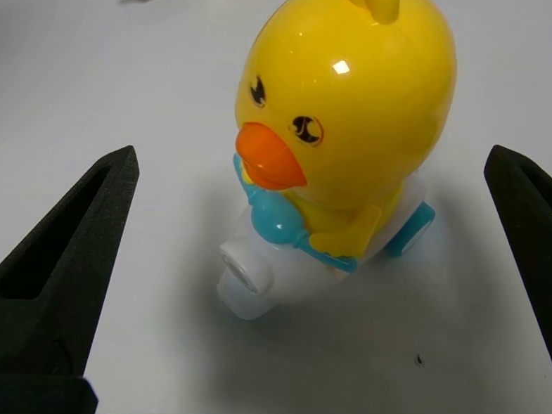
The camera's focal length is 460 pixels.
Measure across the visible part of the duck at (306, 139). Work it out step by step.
Actual size ≈ 4.7 cm
Edge pixels: (237, 132), (430, 153)
Size in the image = √((430 - 237)² + (153 - 132)²) = 194 px
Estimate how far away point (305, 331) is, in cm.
18.6
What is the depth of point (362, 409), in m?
0.17
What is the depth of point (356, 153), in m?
0.10
